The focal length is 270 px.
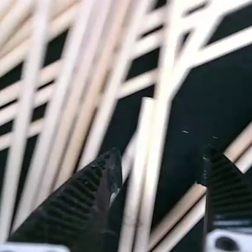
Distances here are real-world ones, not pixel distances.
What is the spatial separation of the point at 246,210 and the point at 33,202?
98 mm

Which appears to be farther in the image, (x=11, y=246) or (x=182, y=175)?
(x=182, y=175)

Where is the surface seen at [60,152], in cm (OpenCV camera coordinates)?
(-3.0, 1.2, 12.8)

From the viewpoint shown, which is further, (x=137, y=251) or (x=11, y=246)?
(x=137, y=251)

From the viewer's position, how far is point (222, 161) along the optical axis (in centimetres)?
10.9

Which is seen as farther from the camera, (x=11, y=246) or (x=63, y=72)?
(x=63, y=72)

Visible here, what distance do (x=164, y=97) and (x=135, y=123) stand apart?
0.018m

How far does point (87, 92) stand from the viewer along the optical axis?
0.117m

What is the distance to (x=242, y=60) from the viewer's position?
0.361 feet

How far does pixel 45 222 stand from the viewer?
9.1cm

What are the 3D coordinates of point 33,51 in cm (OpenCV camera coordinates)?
(-3.7, -3.0, 11.3)

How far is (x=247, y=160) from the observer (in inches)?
4.91

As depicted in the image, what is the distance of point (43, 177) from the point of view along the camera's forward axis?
0.434 feet

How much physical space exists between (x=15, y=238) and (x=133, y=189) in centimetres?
6.0

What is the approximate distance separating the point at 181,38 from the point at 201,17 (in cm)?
1.1

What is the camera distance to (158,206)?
13.8cm

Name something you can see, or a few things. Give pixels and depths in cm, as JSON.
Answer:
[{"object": "chopsticks", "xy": [150, 102], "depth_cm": 11.8}]

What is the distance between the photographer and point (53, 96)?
11.8 centimetres
